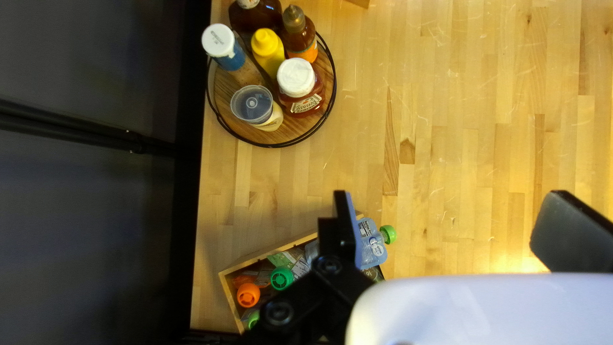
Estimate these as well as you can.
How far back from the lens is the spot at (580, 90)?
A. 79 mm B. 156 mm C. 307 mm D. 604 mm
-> D
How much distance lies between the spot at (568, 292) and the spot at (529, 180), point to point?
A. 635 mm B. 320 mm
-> A
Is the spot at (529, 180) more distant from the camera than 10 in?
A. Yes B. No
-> A
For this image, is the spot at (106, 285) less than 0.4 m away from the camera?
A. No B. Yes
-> A
